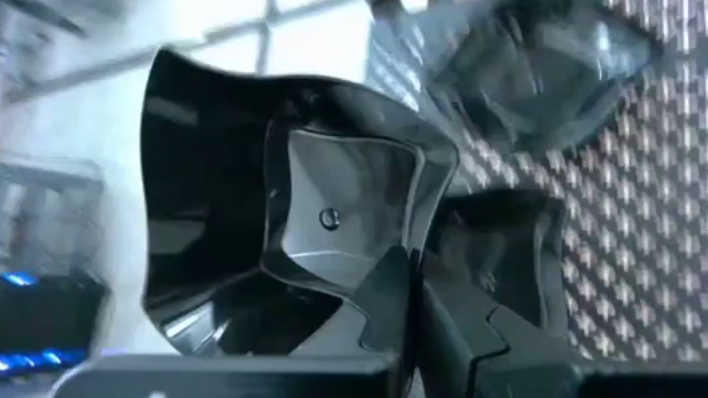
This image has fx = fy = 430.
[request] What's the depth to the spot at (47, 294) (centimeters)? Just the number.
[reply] 217.6
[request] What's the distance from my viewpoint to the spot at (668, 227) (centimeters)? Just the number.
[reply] 18.7
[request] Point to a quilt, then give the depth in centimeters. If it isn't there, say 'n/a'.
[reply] n/a
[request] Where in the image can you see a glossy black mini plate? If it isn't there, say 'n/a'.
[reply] (331, 206)
